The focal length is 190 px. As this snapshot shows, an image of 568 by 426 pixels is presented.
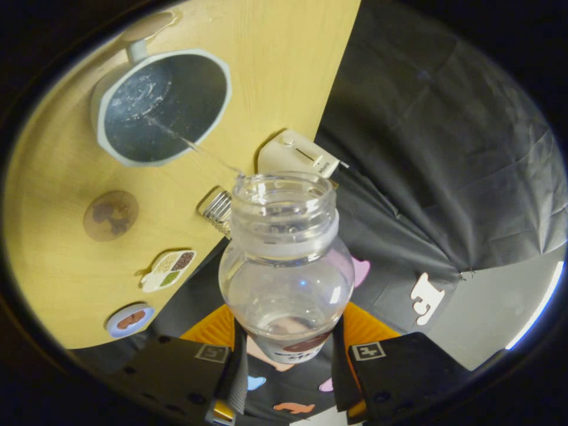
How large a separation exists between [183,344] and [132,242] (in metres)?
0.286

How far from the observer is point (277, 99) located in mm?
328

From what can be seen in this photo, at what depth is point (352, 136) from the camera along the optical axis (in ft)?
2.540

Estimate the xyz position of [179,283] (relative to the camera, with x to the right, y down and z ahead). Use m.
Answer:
(-0.338, 0.252, 0.519)

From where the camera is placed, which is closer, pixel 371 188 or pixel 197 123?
pixel 197 123

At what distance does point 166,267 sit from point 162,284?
8.7 cm

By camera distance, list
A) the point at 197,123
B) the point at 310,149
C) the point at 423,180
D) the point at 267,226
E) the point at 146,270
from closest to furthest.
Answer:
1. the point at 267,226
2. the point at 197,123
3. the point at 146,270
4. the point at 310,149
5. the point at 423,180

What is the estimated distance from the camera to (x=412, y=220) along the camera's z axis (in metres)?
0.931

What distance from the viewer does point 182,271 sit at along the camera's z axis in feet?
1.489

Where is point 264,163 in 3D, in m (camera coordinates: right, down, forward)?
(-0.047, -0.135, 0.441)

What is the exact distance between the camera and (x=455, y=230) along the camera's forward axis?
2.429 feet

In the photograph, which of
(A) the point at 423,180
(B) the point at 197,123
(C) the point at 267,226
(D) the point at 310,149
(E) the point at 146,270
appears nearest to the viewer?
(C) the point at 267,226

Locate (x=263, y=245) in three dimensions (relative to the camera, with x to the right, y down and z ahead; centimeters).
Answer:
(-0.8, 1.4, 7.2)

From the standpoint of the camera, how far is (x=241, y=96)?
0.828 ft

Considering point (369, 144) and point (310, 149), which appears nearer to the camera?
point (310, 149)

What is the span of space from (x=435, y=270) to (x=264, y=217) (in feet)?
4.223

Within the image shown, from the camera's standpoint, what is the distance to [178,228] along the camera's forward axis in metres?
0.362

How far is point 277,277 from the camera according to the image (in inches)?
3.00

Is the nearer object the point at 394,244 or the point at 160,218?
the point at 160,218

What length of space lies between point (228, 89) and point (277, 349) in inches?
7.70

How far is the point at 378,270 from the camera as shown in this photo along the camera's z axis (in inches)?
32.52

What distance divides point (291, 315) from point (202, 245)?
1.653 feet

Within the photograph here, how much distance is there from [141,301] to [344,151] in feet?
3.461
